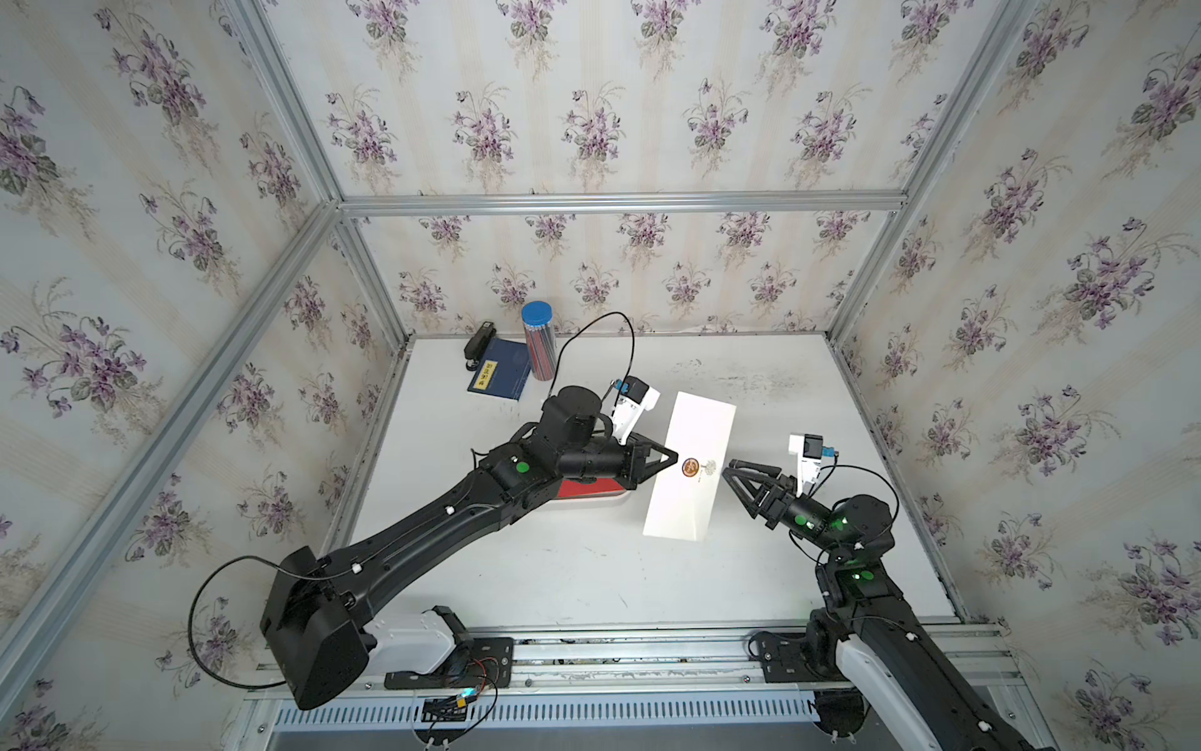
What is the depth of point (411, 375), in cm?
115.3
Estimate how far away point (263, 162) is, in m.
0.774
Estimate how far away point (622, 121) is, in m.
0.877
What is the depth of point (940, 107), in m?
0.853
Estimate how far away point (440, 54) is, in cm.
78.7
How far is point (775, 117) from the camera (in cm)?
87.7
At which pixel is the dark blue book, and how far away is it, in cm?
(505, 366), 115.4 cm
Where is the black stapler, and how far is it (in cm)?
(476, 346), 114.6 cm
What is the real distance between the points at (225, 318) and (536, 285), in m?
0.632
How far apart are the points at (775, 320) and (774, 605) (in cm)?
73.3
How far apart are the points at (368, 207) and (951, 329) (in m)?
1.202
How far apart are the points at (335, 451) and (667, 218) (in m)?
0.887
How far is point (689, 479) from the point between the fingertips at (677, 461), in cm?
4.1
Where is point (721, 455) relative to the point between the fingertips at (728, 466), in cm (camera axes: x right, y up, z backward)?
-1.8, 2.3, 2.9
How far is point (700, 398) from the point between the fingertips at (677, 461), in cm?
10.1
